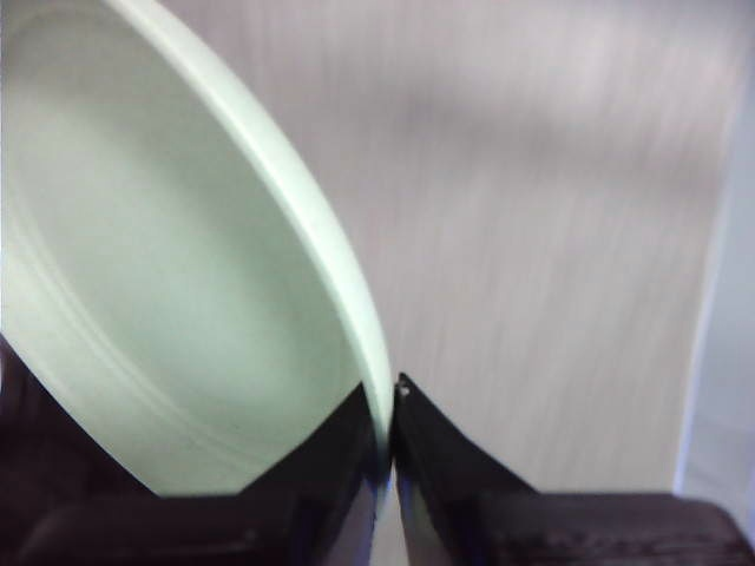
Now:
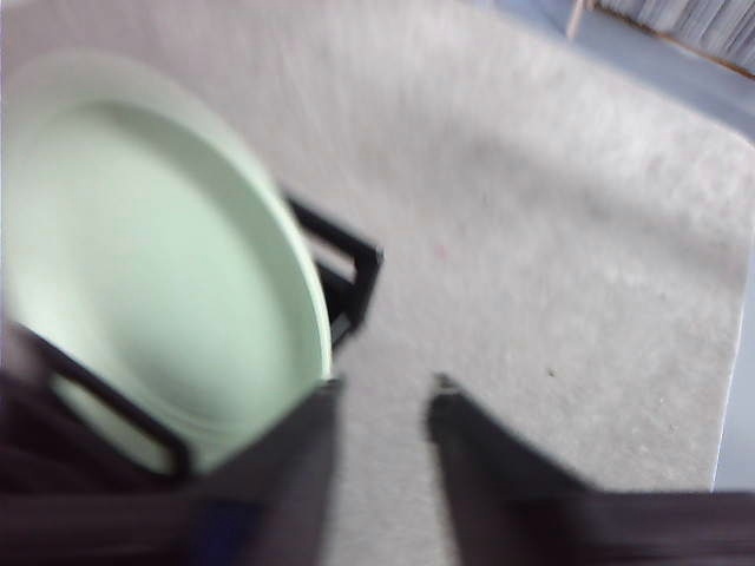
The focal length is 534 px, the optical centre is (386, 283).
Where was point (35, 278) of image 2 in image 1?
out of view
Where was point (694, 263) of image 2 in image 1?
[654, 204]
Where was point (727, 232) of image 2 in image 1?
[692, 164]
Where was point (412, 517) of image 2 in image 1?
hidden
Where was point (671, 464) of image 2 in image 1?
[631, 429]
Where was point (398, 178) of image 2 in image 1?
[326, 168]
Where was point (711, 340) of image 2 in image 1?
[675, 286]
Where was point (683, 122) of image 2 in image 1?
[640, 50]
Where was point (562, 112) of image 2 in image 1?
[504, 64]
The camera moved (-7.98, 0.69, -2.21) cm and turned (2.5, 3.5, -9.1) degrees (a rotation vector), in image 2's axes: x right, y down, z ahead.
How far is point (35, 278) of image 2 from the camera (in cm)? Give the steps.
In image 1: out of view, so can't triangulate
Depth: about 29.4 cm
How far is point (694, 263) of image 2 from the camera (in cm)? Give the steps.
In image 1: (654, 204)
Lens distortion: small
Corrected for the turn = (654, 204) rotated by (-2.5, -3.5, 9.1) degrees = (620, 269)
Parallax in x = 620 - 694 = -74 px
Pixels from centre = 620 - 386 = 234 px
Depth = (focal length * move right - pixels from centre * move ahead) / parallax = (534 * (-7.98) - 234 * (-2.21)) / (-74) = (-4261.32 - (-517.14)) / (-74) = -3744.18 / (-74) = 50.6 cm
